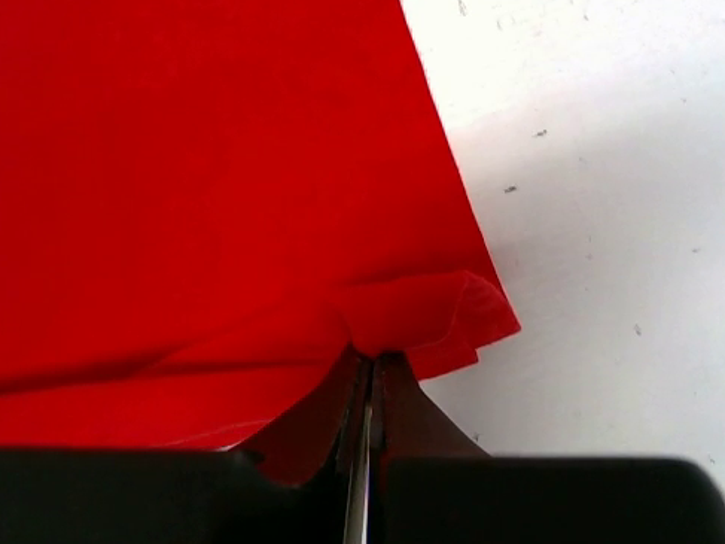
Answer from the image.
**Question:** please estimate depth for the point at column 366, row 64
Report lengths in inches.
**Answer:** roughly 8 inches

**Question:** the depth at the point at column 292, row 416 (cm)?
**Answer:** roughly 9 centimeters

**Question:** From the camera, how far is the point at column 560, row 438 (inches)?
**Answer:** roughly 9 inches

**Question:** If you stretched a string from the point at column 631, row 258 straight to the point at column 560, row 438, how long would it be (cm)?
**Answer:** roughly 8 centimeters

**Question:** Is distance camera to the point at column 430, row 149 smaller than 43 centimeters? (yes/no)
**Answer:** yes

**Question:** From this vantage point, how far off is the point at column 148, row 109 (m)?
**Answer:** roughly 0.20 meters

